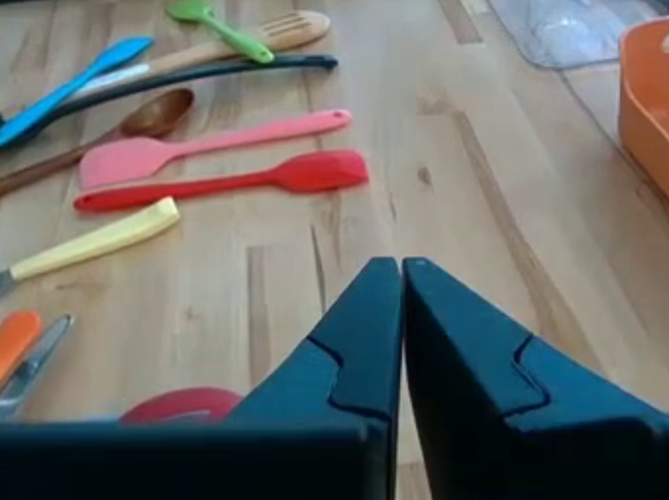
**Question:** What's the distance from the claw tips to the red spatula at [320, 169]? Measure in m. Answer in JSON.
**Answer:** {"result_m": 0.354}

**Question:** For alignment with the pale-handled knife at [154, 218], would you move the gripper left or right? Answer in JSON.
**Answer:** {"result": "left"}

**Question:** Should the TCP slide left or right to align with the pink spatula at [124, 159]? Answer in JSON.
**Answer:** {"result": "left"}

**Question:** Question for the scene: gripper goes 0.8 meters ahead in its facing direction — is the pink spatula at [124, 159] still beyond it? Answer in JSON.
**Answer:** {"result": false}

